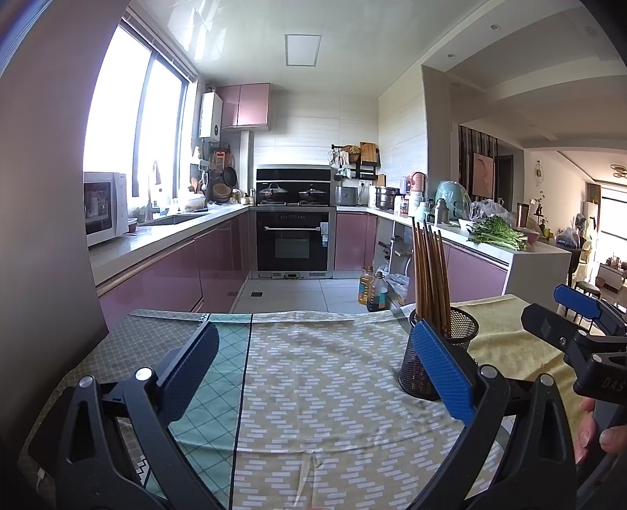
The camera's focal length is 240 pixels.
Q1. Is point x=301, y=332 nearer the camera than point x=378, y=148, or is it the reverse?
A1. Point x=301, y=332.

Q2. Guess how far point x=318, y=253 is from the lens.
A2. Approximately 2.61 m.

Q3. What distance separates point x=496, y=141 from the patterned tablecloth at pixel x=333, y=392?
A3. Approximately 4.76 m.

